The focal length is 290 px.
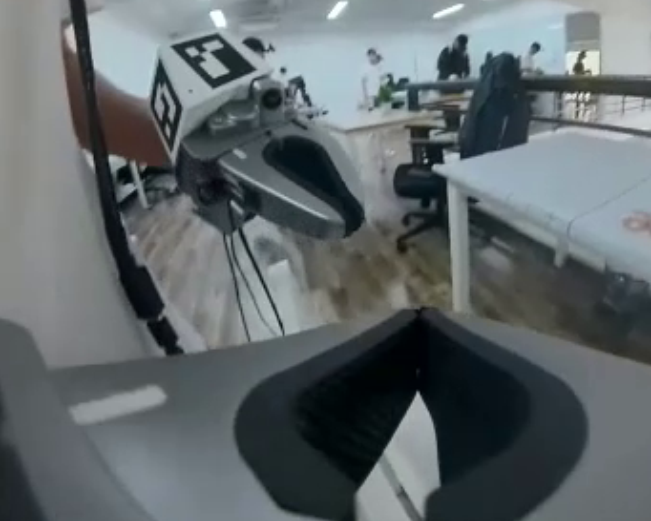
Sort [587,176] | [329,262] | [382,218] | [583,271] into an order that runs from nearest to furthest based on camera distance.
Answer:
[587,176] → [583,271] → [329,262] → [382,218]

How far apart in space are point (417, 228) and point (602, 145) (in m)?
1.287

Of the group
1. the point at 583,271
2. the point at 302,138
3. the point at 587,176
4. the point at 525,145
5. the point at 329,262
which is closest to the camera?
the point at 302,138

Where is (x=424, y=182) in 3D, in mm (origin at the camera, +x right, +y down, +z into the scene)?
(577, -452, 1599)

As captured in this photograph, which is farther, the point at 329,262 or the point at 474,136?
the point at 329,262

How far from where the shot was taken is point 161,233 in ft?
9.825

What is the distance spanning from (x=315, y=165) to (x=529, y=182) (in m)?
0.686

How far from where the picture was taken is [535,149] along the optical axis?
0.848 metres

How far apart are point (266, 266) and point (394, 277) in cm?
90.4

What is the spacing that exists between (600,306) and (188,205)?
4.104 m

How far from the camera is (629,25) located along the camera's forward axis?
178.6 centimetres

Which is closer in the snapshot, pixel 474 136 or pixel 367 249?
pixel 474 136

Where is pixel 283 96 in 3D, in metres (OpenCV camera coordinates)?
(-0.042, -0.134, 0.224)

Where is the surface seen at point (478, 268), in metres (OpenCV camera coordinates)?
(0.851, 0.081, 1.521)

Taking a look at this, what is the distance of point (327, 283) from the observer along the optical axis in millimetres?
1794

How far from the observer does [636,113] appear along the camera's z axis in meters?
2.867

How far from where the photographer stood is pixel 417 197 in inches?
64.69

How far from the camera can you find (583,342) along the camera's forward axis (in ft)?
3.054

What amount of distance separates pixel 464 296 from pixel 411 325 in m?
1.185

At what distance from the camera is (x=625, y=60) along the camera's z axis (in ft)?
7.033

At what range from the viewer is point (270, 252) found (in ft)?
7.410

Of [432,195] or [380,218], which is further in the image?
[380,218]

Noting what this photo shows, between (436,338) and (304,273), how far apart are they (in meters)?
1.832
